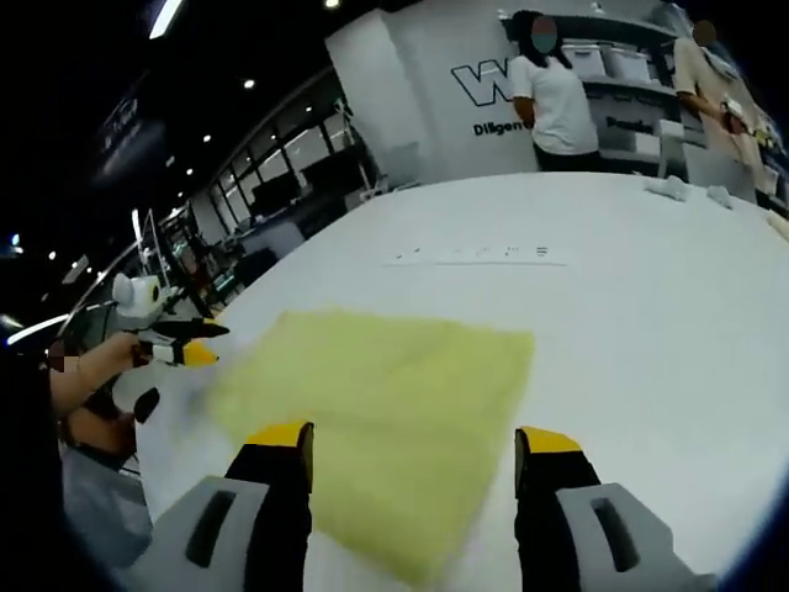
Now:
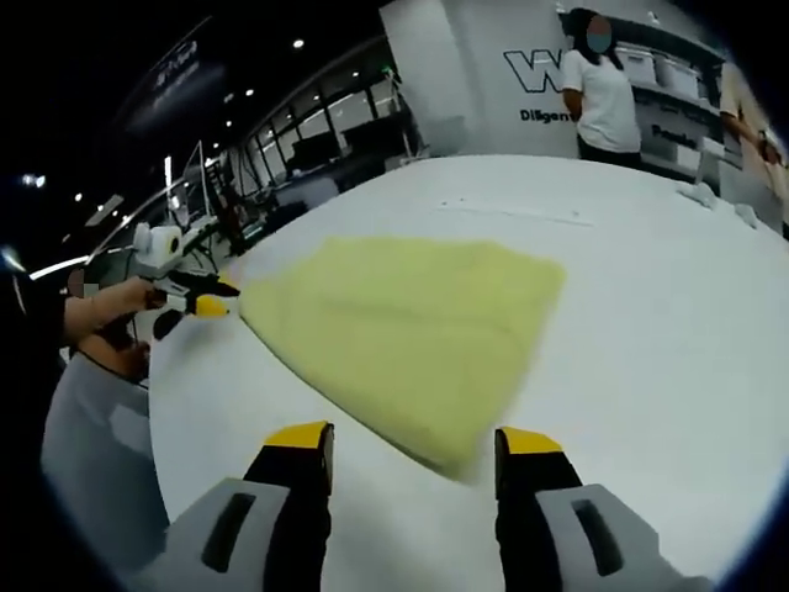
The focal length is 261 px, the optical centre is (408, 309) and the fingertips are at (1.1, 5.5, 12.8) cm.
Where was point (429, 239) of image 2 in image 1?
[383, 313]
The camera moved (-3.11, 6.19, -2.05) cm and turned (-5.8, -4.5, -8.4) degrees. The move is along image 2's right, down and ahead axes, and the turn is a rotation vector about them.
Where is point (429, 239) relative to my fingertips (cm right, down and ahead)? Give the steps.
Match in image 1: (383, 313)
Lens distortion: small
With the camera's turn undone = (383, 313) rotated by (5.8, 4.5, 8.4) degrees = (405, 284)
Parallax in y = 284 - 239 = 45 px
Pixels from centre = 284 - 309 = -25 px
Depth = (focal length * move down - pixels from centre * move ahead) / parallax = (261 * 6.19 - (-25) * (-2.05)) / 45 = (1615.59 - 51.25) / 45 = 1564.34 / 45 = 34.8 cm
Right of the camera = (x - centre x) * depth / focal length = (429 - 408) * 34.8 / 261 = 2.8 cm
Down from the camera = (y - centre y) * depth / focal length = (239 - 309) * 34.8 / 261 = -9.3 cm
Offset = (right, down, depth) - fingertips = (2.8, -9.3, 34.8) - (1.1, 5.5, 12.8) = (1.7, -14.8, 22.0) cm
Between the fingers? no
